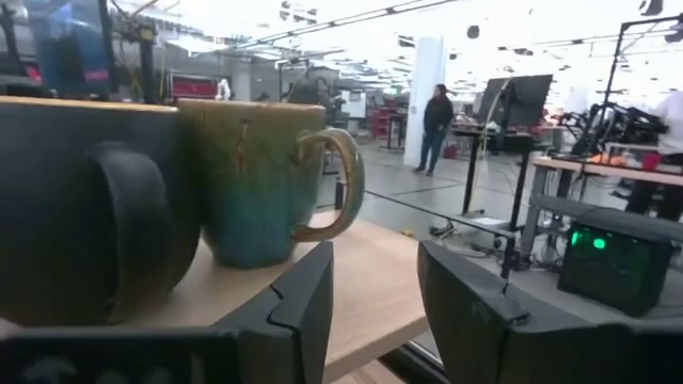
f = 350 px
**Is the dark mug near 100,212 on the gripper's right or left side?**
Left.

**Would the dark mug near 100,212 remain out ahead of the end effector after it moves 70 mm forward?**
No.

